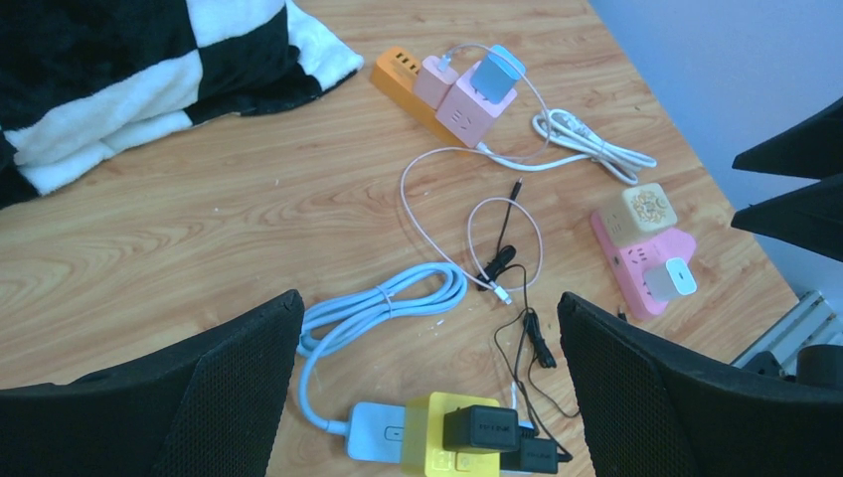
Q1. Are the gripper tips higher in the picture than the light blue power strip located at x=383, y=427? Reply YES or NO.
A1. YES.

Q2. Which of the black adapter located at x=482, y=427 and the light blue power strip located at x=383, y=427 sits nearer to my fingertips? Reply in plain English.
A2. The answer is the black adapter.

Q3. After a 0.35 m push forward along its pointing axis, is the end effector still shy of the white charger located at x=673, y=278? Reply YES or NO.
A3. NO

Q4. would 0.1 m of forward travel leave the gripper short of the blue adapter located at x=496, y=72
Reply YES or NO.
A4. YES

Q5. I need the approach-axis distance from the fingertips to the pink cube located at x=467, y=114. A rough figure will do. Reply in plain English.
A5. Something like 0.33 m.

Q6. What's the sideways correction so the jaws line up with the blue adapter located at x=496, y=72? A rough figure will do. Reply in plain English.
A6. Maybe 0.06 m right.

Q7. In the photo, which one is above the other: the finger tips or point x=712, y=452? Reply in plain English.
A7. The finger tips appear above point x=712, y=452 in the photo.

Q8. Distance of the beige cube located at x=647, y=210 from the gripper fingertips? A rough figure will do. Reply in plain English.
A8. 0.42 m away.

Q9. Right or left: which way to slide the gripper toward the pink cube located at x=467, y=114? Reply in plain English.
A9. Right, as far as I can tell.

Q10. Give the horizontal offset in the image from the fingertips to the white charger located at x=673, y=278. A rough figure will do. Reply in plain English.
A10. That's 0.27 m right.

